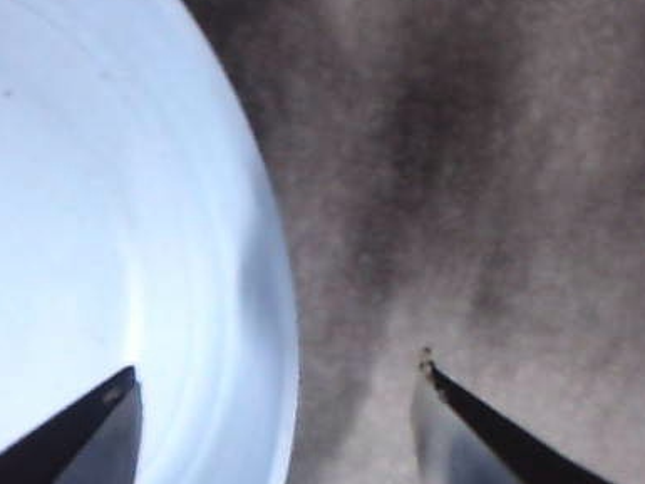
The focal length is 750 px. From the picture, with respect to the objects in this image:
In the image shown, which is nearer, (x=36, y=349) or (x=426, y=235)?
(x=426, y=235)

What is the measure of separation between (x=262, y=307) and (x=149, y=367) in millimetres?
38

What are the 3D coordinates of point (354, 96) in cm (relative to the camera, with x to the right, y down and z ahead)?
(0.6, -2.8, 14.4)

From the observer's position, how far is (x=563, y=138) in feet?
0.449

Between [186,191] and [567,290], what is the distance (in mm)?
75

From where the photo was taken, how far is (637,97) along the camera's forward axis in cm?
13.3

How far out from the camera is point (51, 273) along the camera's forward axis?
0.166 meters

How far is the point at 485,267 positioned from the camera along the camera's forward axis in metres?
0.145

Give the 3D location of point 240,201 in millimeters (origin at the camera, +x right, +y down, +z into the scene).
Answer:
(-15, -8, 140)

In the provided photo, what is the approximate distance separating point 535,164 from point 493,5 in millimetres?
29

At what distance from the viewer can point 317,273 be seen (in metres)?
0.153

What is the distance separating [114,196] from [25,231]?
0.080 feet

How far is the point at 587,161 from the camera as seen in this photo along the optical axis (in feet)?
0.449

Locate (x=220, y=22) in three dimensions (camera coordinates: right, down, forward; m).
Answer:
(-0.020, -0.043, 0.147)

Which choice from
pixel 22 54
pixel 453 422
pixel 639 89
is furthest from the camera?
pixel 22 54

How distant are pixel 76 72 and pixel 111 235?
3.5 cm

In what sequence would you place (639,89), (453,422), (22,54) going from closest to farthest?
(453,422) → (639,89) → (22,54)

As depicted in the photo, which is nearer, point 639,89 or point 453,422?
point 453,422

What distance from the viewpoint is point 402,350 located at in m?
0.152

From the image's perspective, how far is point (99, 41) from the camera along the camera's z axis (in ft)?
0.487

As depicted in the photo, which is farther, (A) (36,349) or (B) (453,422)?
(A) (36,349)

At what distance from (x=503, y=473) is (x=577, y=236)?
58 mm

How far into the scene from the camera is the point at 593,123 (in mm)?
135
